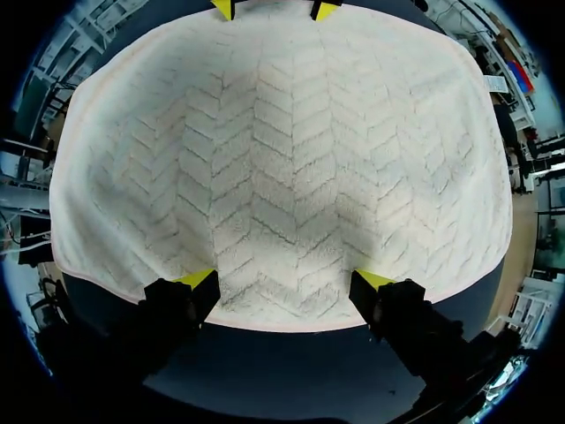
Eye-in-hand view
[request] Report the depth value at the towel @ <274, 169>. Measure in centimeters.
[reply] 11.0 cm
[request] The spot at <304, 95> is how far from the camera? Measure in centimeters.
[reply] 11.4 cm
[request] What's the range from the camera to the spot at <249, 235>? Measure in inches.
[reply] 4.2 in
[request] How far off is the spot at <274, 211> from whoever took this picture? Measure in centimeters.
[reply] 10.7 cm
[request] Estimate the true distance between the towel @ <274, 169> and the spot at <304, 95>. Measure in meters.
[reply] 0.060 m
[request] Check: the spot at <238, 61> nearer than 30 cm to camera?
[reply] yep
